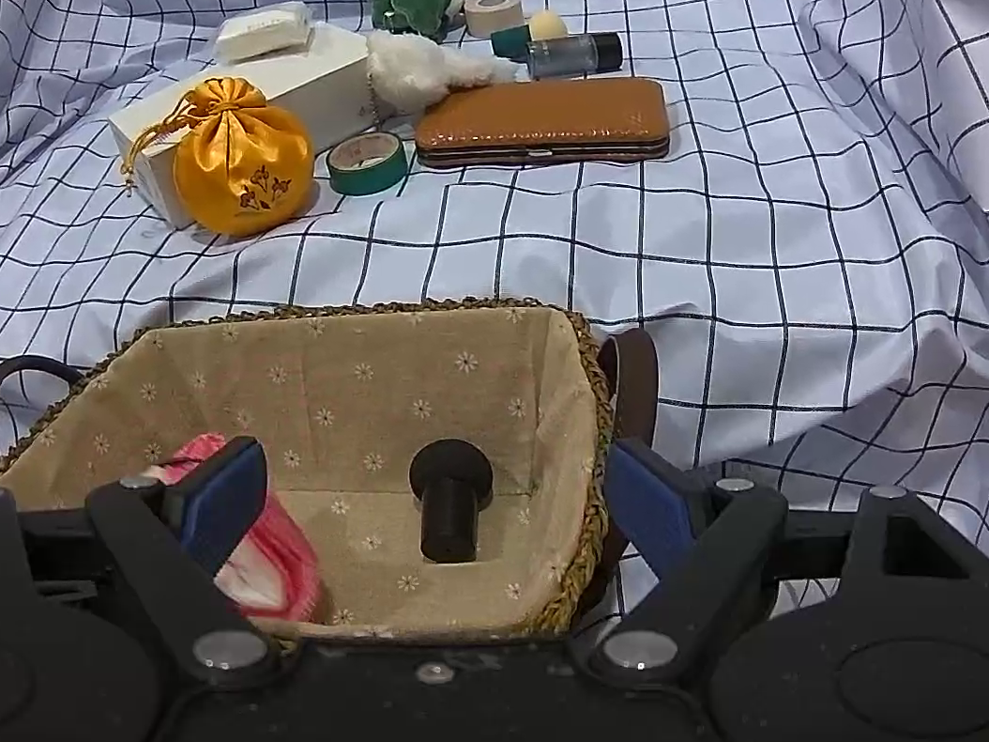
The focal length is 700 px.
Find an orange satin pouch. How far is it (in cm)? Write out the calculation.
Pixel: (239, 166)
Edges: (172, 177), (306, 132)
Span in the image = sqrt((306 - 172)^2 + (177 - 132)^2) = 141 px
Actual span ≈ 8.0 cm
Distance = focal length * actual span / span in the image = 700 * 8.0 / 141 = 39.7 cm
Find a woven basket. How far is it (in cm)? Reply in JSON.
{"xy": [377, 319], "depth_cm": 32.5}
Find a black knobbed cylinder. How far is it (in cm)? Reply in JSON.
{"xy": [451, 503], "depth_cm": 29.6}
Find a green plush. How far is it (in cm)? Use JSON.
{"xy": [413, 0], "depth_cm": 53.7}
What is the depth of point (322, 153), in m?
0.456
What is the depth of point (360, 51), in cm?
45.1
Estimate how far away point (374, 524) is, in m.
0.319
